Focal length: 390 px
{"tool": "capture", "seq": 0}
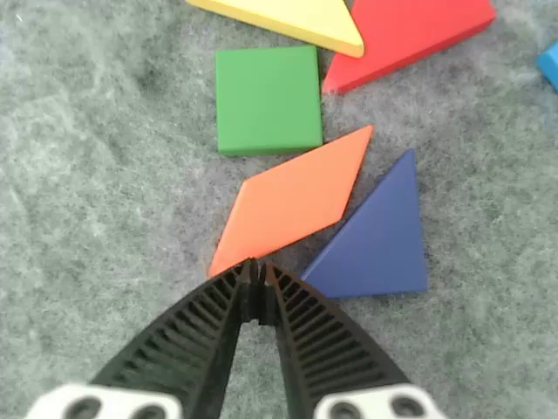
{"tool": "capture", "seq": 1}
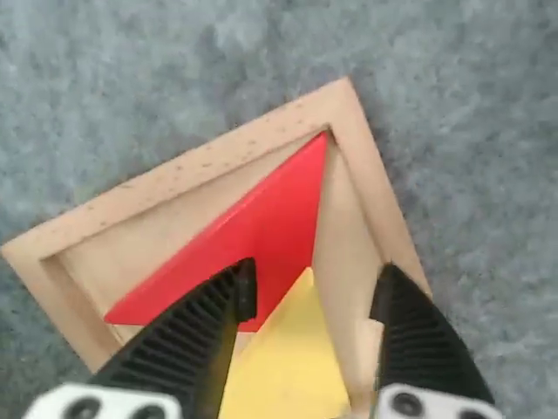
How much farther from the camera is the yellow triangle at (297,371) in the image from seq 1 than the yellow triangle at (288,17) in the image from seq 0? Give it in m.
0.022
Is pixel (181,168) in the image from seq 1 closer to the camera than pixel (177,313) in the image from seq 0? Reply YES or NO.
NO
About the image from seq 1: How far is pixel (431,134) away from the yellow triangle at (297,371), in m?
0.104
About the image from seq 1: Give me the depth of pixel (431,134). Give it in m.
0.135
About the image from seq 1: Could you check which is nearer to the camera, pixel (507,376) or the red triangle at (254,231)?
red triangle at (254,231)
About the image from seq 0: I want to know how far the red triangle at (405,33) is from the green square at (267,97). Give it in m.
0.054
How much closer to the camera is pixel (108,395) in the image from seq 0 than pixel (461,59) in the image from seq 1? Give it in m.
0.056
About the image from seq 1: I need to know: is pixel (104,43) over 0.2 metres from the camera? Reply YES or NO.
NO
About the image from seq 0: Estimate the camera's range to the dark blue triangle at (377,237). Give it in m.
0.133
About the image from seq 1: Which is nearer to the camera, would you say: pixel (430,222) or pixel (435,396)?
pixel (435,396)
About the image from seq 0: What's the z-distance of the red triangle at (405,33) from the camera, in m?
0.140
